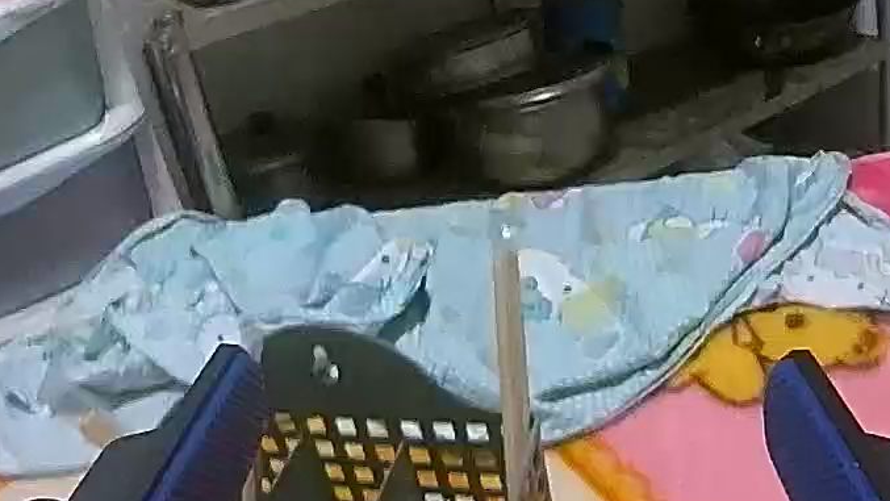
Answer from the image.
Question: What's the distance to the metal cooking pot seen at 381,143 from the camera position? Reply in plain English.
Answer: 112.0 centimetres from the camera.

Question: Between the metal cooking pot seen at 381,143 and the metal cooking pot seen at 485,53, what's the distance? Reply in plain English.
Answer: I'd say 19.5 centimetres.

